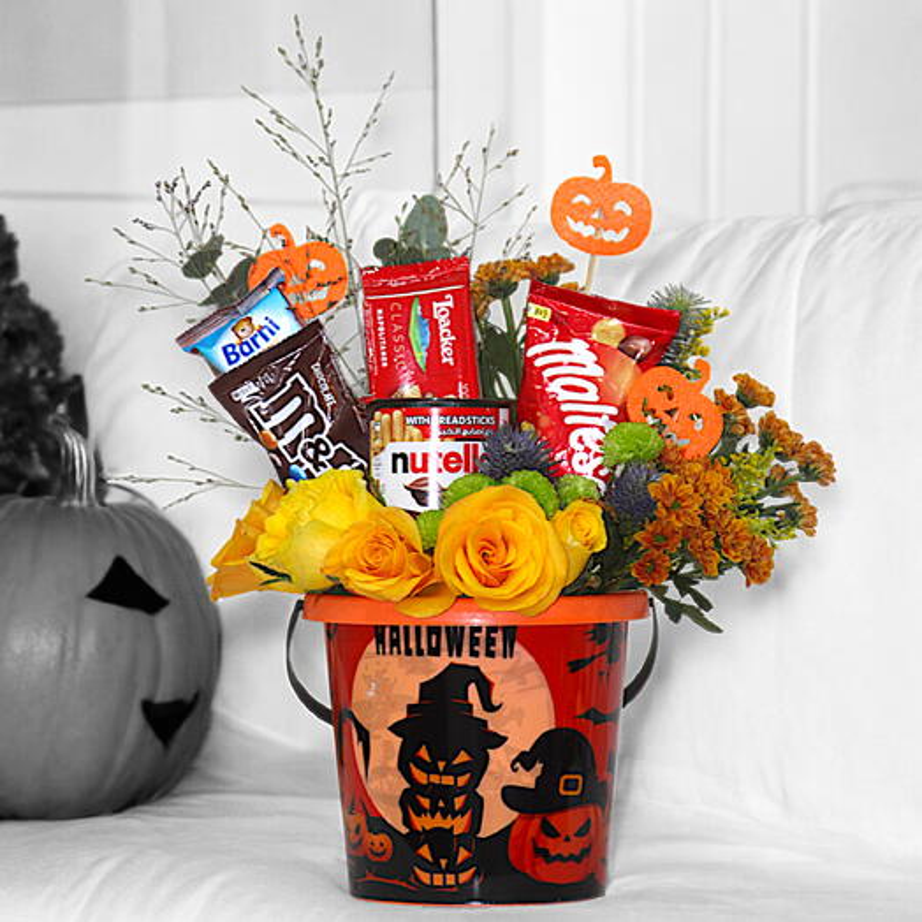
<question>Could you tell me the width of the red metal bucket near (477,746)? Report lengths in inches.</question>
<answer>Around 6.8 in across.</answer>
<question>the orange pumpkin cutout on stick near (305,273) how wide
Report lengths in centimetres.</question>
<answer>That'd be about 5.5 cm.</answer>
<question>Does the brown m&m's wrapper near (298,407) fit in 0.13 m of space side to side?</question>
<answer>Yes.</answer>
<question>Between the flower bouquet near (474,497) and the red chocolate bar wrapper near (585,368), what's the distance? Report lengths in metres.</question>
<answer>They're about 0.121 m apart.</answer>
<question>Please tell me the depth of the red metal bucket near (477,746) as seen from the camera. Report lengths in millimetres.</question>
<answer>It's about 1269 mm away.</answer>
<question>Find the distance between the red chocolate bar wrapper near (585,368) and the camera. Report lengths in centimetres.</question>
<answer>I'd say 130.2 cm.</answer>
